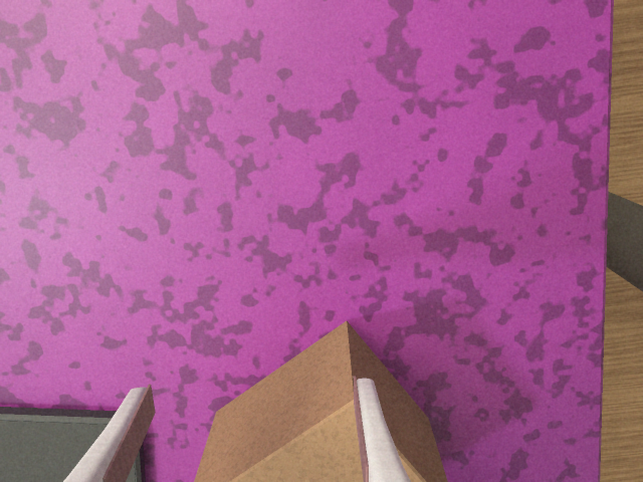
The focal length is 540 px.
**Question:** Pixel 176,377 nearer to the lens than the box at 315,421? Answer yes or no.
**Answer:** No.

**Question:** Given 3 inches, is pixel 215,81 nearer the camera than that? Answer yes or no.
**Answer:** No.

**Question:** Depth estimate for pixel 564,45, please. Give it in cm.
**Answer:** 18.5 centimetres.

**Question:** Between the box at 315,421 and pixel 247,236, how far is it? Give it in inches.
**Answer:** 2.9 inches.

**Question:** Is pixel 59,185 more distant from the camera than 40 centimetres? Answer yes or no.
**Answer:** No.

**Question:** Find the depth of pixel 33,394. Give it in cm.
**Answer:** 22.7 centimetres.

